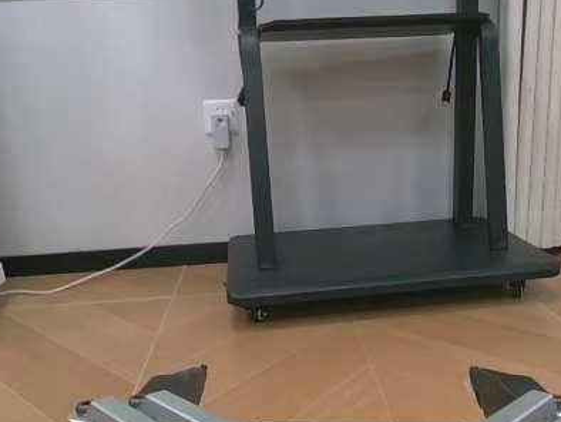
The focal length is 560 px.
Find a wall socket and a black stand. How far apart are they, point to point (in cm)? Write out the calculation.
Wall socket: pixel (219, 113), depth ≈ 142.3 cm
Black stand: pixel (288, 267), depth ≈ 122.5 cm
Difference across the image ≈ 42.9 cm
Depth difference = 142.3 − 122.5 = 19.8 cm
Distance = √(difference across the image² + depth difference²) = √(42.9² + 19.8²) = 47.2 cm
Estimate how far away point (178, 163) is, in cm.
147.2
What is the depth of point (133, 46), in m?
1.38
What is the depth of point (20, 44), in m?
1.36
